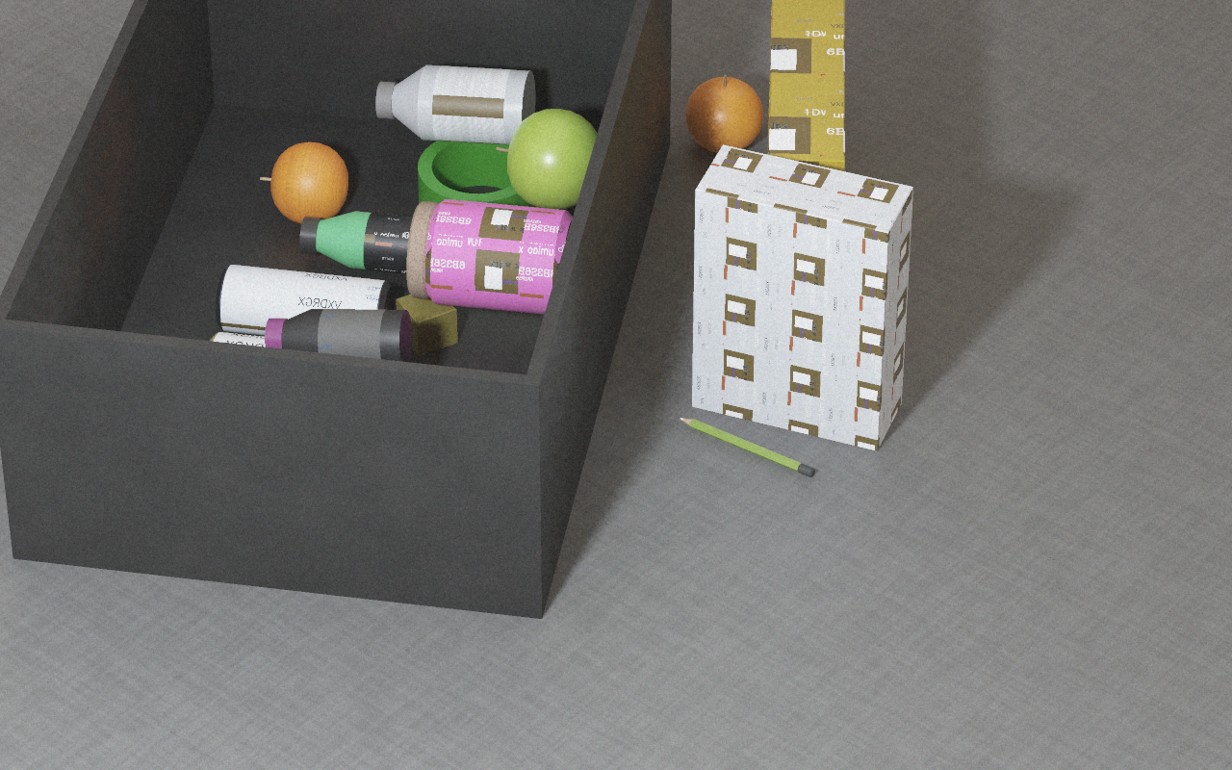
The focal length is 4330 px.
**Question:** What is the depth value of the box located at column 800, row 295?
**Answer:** 3.25 metres

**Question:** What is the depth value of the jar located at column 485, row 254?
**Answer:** 3.34 metres

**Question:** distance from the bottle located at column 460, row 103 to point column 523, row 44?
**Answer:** 0.10 metres

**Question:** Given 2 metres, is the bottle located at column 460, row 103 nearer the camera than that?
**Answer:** no

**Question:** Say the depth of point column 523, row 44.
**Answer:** 3.58 metres

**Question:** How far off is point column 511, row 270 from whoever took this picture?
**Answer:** 3.34 metres

